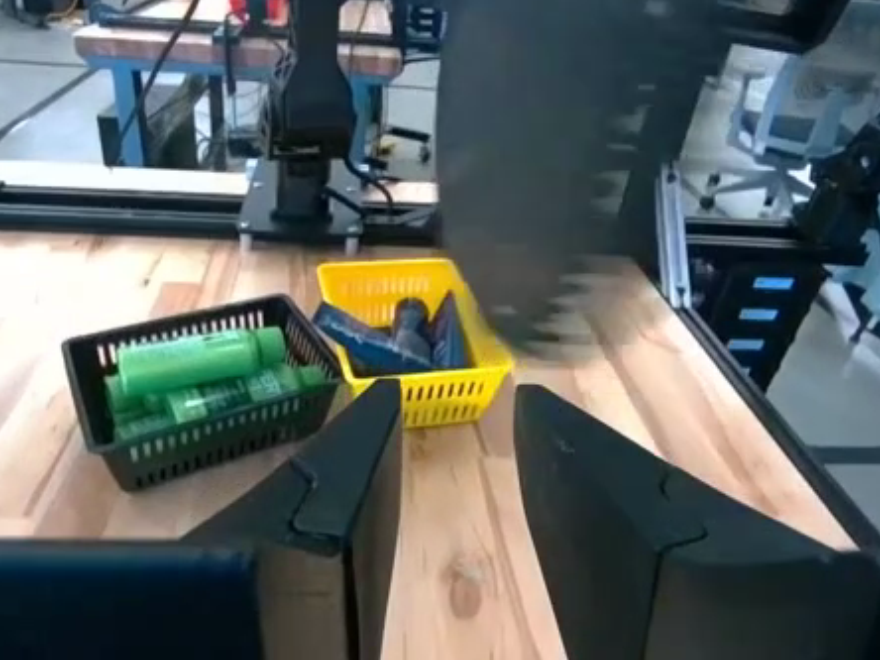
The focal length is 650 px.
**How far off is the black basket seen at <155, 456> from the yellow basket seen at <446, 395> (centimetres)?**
About 18.3 cm.

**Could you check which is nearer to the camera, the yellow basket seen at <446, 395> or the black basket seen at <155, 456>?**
The black basket is closer to the camera.

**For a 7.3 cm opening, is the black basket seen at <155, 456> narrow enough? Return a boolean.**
False

